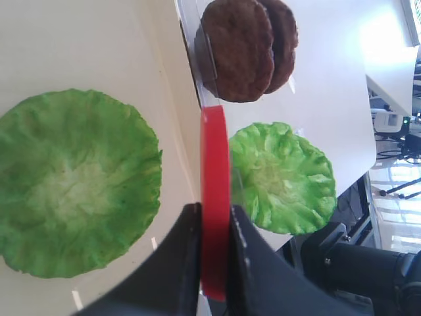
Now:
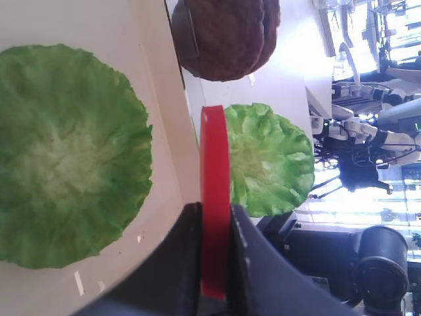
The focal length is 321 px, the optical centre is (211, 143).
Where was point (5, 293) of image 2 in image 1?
[29, 293]
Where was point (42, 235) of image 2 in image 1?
[53, 250]
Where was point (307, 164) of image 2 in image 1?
[327, 186]
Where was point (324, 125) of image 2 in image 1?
[404, 122]
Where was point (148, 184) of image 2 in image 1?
[156, 203]
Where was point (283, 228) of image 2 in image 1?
[325, 240]
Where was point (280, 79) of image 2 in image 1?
[332, 82]
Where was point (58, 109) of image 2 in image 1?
[70, 144]
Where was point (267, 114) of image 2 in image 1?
[286, 134]
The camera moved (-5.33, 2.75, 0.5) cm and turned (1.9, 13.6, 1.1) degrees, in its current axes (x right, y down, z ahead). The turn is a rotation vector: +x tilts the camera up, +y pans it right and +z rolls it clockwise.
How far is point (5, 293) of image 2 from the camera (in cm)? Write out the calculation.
Same point in image 1: (29, 293)
Lens distortion: small
With the camera's turn undone = (29, 293) rotated by (-1.9, -13.6, -1.1) degrees = (-91, 342)
Shift in x = -91 − 5 = -96 px
Pixels from centre = -91 − 211 = -302 px
Depth = (focal length × move right − pixels from centre × move ahead) / shift = (321 × (-5.33) − (-302) × 0.5) / (-96) = (-1710.93 − (-151)) / (-96) = -1559.93 / (-96) = 16.2 cm
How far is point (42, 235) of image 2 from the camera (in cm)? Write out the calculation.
Same point in image 1: (53, 250)
Lens distortion: small
With the camera's turn undone = (53, 250) rotated by (-1.9, -13.6, -1.1) degrees = (-57, 286)
Shift in x = -57 − 42 = -99 px
Pixels from centre = -57 − 211 = -268 px
Depth = (focal length × move right − pixels from centre × move ahead) / shift = (321 × (-5.33) − (-268) × 0.5) / (-99) = (-1710.93 − (-134)) / (-99) = -1576.93 / (-99) = 15.9 cm
